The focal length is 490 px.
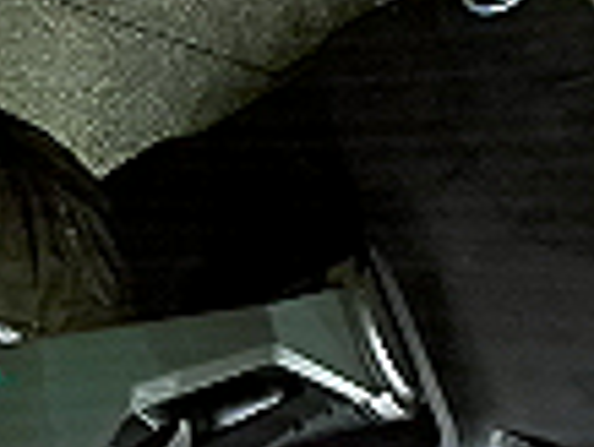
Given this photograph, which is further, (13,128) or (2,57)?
(2,57)

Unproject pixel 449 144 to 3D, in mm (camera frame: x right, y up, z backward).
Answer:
(129, 67, -423)

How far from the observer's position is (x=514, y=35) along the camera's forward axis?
41.3 cm

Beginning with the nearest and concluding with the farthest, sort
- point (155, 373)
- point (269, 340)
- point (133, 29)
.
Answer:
point (155, 373)
point (269, 340)
point (133, 29)

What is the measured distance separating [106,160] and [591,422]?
2.987 ft

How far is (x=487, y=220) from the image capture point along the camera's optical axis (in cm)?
39.9

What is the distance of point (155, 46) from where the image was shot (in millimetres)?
962

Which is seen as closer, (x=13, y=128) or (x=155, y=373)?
(x=155, y=373)

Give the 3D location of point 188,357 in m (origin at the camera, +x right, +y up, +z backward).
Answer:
(-0.048, -0.058, -0.214)

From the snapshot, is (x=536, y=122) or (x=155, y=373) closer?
(x=155, y=373)

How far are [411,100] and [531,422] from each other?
0.901ft

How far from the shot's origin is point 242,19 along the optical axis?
87.8 centimetres

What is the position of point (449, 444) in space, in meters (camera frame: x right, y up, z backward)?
(0.112, -0.162, -0.368)

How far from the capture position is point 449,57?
17.14 inches

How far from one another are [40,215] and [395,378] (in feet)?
0.858

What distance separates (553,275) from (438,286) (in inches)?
3.24

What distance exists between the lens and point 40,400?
150 mm

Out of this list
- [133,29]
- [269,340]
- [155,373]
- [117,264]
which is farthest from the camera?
[133,29]

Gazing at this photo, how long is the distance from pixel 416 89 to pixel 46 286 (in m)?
0.339

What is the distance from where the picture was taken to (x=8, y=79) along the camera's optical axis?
3.818 feet

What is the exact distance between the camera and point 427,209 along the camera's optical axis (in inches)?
16.61

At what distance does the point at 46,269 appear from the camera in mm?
305

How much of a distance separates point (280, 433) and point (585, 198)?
0.907 ft
